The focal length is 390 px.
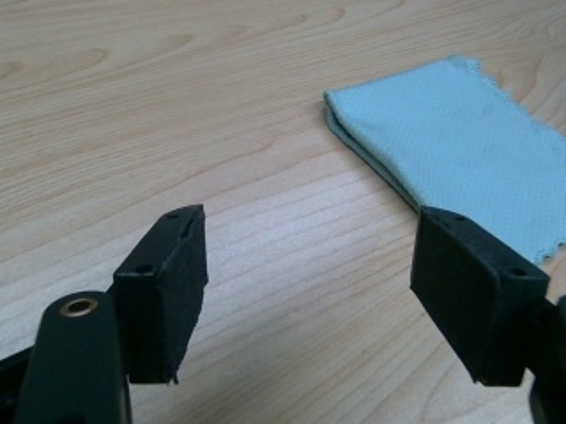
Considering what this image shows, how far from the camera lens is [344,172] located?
0.19 metres

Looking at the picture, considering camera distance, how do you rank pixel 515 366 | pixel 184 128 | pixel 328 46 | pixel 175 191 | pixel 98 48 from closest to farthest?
pixel 515 366
pixel 175 191
pixel 184 128
pixel 98 48
pixel 328 46

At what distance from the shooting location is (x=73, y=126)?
17.1 centimetres

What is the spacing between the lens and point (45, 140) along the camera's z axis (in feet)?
0.54

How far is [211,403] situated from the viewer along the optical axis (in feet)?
0.39

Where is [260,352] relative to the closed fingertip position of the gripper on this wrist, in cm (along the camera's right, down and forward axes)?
(-1.4, 4.0, 1.7)

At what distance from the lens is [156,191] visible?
0.16 metres

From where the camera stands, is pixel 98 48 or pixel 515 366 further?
pixel 98 48

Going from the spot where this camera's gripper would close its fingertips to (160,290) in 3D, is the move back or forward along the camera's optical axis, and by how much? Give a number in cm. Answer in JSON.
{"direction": "back", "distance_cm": 4.7}

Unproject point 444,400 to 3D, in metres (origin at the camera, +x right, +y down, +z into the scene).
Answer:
(0.056, 0.065, 0.134)

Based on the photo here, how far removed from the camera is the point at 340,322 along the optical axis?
14.3 centimetres

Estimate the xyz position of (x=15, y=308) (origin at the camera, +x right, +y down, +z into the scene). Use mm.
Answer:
(-88, 32, 123)

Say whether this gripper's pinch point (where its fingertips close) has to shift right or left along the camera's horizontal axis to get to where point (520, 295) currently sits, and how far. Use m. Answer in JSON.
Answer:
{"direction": "right", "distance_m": 0.034}

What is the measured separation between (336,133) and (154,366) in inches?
6.11

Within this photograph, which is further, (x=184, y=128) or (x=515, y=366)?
(x=184, y=128)

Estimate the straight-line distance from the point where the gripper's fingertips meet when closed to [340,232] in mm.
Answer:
55

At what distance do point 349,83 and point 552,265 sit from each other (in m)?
0.14

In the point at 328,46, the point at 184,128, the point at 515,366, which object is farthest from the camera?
the point at 328,46

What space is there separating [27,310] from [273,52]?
186 millimetres

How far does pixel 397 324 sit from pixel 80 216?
12.9 centimetres

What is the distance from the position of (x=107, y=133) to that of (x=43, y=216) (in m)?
0.05

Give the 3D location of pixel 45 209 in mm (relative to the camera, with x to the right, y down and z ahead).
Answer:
(-92, -1, 145)

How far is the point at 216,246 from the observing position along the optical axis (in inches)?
5.93

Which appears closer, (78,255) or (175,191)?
(78,255)

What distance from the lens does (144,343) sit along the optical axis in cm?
6.9

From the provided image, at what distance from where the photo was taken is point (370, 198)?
0.18 m

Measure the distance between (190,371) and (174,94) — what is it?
0.444 ft
